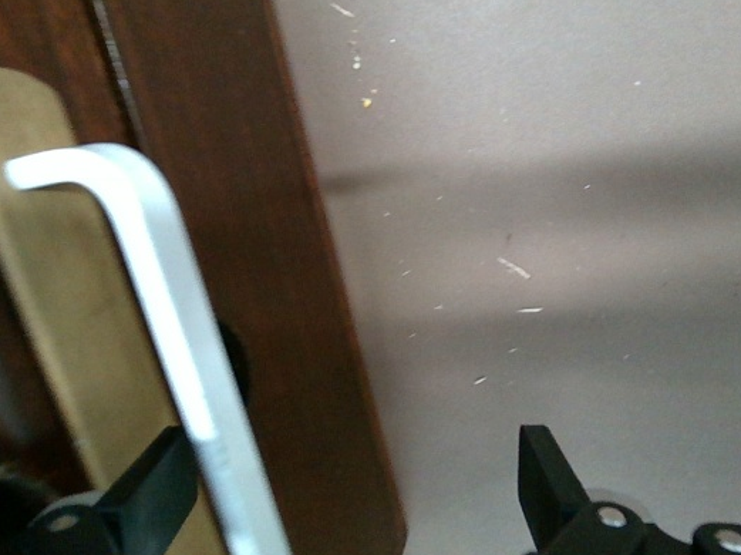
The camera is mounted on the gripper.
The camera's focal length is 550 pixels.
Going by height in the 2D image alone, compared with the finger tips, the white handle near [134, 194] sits higher.
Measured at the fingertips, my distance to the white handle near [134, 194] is 0.096 m.
